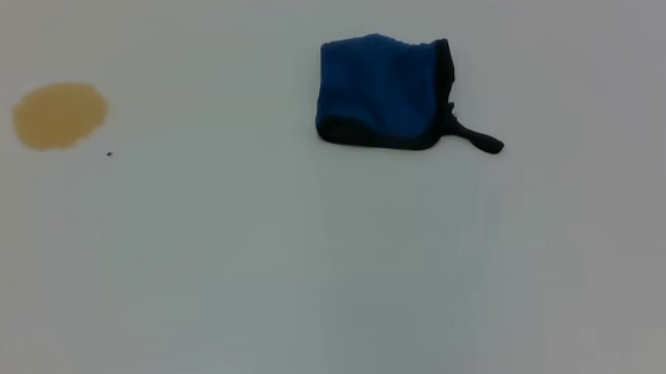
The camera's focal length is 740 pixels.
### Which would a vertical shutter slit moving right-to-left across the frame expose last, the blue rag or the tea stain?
The tea stain

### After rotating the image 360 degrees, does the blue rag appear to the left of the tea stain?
No

